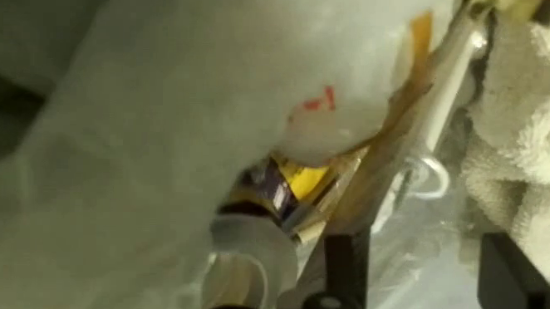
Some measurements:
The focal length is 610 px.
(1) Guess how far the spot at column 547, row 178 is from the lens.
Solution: 20.2 cm.
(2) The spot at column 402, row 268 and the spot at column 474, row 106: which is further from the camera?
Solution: The spot at column 402, row 268.
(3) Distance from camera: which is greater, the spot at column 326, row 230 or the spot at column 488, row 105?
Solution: The spot at column 488, row 105.
